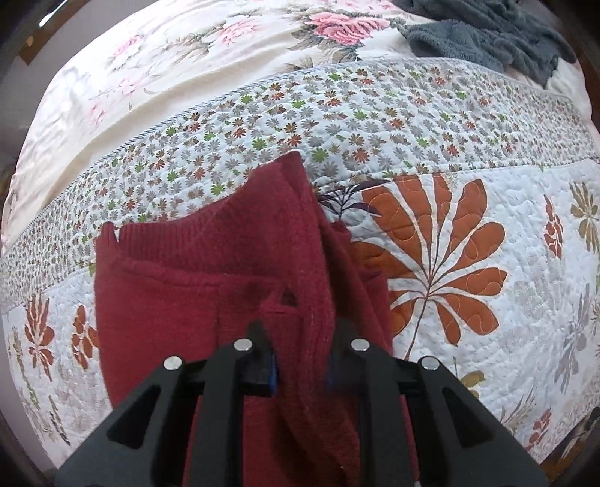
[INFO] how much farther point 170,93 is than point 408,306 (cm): 6.9
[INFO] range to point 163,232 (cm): 17.3
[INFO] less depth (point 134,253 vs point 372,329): point 372,329
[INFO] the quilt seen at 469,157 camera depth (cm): 16.9
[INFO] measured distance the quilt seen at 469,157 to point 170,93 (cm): 36.7
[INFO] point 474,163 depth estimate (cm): 16.8
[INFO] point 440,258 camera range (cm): 15.6
